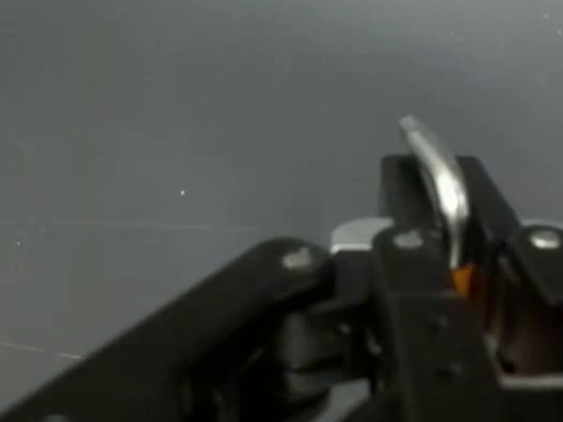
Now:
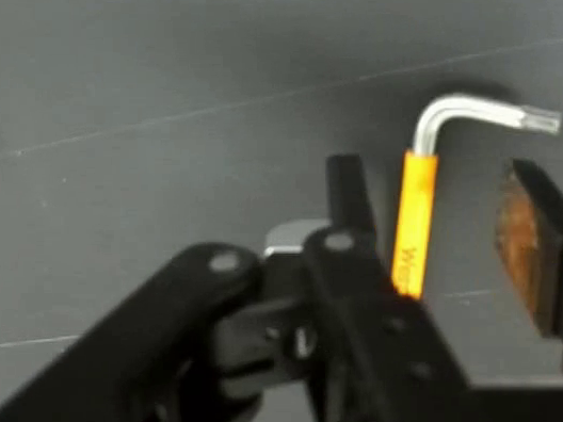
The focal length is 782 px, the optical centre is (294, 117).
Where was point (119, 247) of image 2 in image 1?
hidden
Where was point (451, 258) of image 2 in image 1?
out of view
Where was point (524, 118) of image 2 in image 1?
out of view
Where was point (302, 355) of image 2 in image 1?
on the gripper
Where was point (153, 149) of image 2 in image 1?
hidden
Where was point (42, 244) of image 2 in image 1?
hidden
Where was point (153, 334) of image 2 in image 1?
on the gripper
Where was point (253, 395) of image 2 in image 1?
on the gripper
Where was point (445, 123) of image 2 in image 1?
out of view
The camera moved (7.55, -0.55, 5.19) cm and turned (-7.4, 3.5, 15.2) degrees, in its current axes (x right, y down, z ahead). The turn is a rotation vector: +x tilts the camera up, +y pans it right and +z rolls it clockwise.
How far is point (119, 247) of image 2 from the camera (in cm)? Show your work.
In image 1: hidden, so can't triangulate
Depth by eye ≈ 22.1 cm
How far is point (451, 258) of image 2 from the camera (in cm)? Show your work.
In image 1: out of view, so can't triangulate
Depth by eye ≈ 20.8 cm
